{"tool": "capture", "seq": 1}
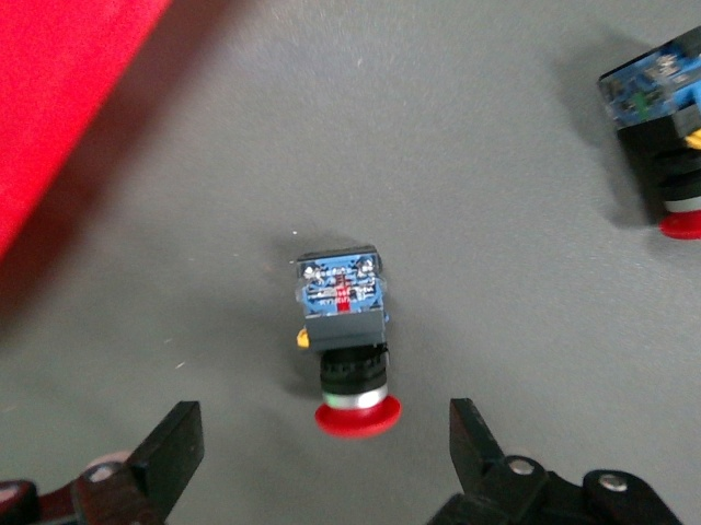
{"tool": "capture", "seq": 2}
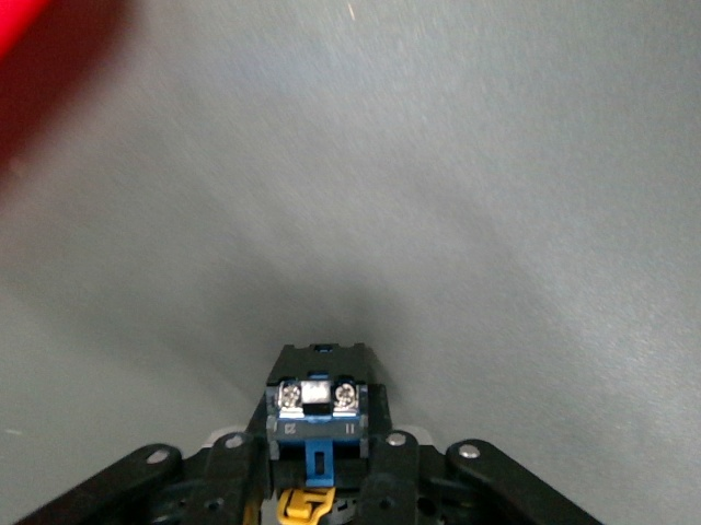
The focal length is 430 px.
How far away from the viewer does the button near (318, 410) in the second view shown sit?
123 millimeters
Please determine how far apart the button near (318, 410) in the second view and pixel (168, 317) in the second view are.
82 millimeters
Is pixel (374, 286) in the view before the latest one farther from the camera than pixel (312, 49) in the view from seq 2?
Yes
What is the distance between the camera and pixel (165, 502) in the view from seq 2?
105 millimeters
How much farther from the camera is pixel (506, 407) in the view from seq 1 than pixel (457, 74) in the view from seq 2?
71 millimeters
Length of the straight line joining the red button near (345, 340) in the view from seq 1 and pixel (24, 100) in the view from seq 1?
152 millimeters
